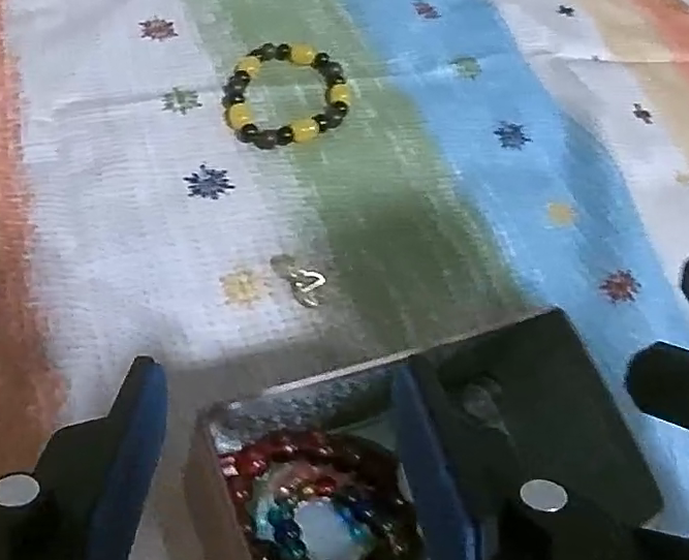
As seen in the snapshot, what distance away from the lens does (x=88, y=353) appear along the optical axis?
23.8cm

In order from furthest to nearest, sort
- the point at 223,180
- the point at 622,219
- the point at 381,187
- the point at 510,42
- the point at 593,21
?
the point at 593,21
the point at 510,42
the point at 622,219
the point at 381,187
the point at 223,180

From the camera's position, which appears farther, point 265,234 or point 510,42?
point 510,42

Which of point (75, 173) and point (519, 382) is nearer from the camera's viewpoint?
point (519, 382)

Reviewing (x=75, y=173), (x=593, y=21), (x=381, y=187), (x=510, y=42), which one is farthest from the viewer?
(x=593, y=21)

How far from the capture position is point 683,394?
0.13 meters

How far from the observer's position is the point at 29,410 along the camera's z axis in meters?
0.22

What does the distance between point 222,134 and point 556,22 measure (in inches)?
12.15

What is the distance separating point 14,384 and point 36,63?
189 millimetres

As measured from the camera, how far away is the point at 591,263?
0.34m

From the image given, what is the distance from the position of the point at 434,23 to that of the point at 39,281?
315 millimetres

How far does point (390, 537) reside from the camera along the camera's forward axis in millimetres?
231

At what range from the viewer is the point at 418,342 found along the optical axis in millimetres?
288

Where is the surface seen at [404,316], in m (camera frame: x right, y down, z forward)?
(0.028, 0.017, 0.293)

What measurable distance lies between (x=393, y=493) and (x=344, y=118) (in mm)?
205

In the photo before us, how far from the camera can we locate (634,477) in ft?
0.67

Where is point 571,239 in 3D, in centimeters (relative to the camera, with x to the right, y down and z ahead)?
(13.0, -2.1, 34.6)

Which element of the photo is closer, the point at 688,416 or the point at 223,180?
the point at 688,416

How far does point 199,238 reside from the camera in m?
0.28

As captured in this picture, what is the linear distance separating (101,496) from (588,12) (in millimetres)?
547

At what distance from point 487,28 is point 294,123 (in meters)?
0.20

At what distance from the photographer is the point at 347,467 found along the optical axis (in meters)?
0.24

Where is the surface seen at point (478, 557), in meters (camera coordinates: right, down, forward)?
(0.018, 0.036, 0.076)
